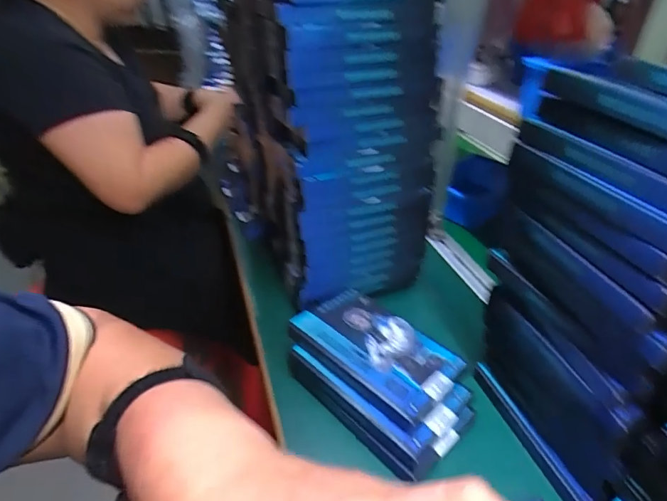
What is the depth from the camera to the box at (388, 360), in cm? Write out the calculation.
Edges: (298, 313), (427, 415)
Actual size across the line of sight: about 16.7 cm
Size in pixels = sqrt((427 - 298)^2 + (415 - 313)^2) = 164 px
Focal length: about 420 px
Distance = focal length * actual size / size in pixels = 420 * 16.7 / 164 = 42.8 cm
